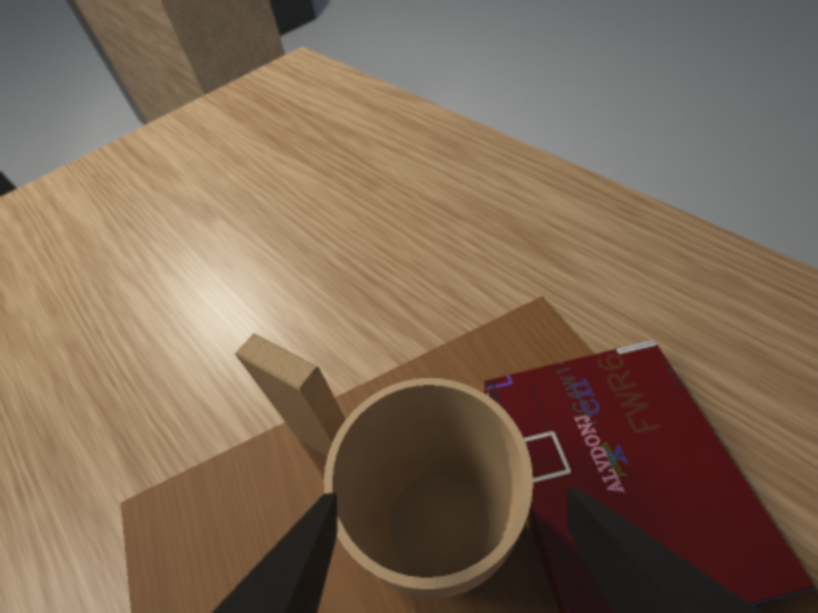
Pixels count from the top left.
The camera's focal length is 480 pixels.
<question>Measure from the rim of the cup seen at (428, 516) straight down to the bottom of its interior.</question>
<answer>7 centimetres</answer>
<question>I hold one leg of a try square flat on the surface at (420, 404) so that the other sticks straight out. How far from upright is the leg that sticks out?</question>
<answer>88°</answer>
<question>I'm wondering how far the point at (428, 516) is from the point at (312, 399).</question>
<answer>8 centimetres</answer>
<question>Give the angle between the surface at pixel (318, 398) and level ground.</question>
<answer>90°</answer>
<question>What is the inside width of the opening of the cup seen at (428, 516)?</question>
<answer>6 centimetres</answer>
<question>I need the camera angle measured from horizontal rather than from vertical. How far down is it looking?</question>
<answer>52°</answer>
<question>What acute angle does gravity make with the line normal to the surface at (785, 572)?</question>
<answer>0°</answer>
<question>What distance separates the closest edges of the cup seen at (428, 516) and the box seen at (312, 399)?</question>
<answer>2 centimetres</answer>
